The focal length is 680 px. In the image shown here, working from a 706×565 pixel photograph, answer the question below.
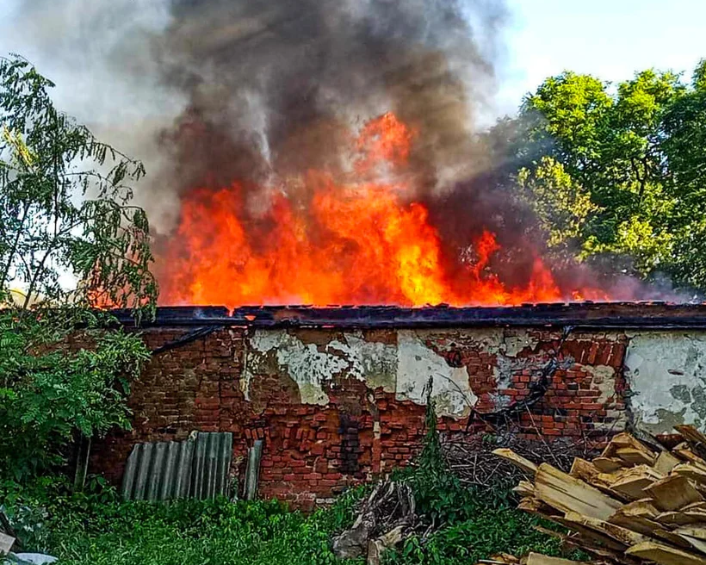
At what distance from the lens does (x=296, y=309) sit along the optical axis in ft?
28.7

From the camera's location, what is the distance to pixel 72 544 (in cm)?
698

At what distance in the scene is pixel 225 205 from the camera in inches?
612

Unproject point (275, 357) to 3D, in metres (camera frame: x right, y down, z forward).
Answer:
(-1.01, 0.98, 8.84)

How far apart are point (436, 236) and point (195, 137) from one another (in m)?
6.29

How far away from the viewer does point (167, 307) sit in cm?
899

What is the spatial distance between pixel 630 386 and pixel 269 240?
8.51 m

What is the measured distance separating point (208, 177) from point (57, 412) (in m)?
10.0

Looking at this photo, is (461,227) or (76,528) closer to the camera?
(76,528)

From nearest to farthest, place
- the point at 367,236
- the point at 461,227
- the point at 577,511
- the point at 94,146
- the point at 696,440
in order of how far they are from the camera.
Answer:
the point at 577,511 → the point at 696,440 → the point at 94,146 → the point at 367,236 → the point at 461,227

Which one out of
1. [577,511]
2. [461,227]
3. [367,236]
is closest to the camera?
[577,511]

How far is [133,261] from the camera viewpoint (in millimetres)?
7801

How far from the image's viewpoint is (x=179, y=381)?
8.97m

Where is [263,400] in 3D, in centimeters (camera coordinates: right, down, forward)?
(-116, 152, 878)

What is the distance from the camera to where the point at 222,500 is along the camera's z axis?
825cm

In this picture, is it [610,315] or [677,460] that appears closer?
[677,460]

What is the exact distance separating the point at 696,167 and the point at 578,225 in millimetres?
3809

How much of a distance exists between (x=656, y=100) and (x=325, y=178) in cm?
1133

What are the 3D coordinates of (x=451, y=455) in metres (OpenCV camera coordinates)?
(1.16, 2.03, 7.99)

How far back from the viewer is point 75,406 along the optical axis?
6.75 meters

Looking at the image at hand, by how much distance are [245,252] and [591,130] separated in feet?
38.2

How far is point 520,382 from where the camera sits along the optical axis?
8.36 m

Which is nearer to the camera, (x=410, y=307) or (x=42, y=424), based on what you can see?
(x=42, y=424)
